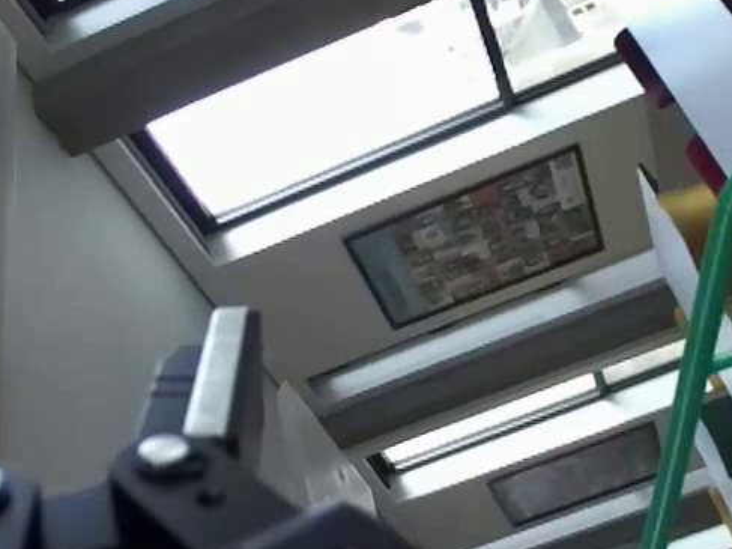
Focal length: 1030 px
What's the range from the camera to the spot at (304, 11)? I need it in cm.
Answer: 389 cm.
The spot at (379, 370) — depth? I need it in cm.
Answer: 576 cm.
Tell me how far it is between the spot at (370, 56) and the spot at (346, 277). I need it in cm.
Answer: 122 cm.
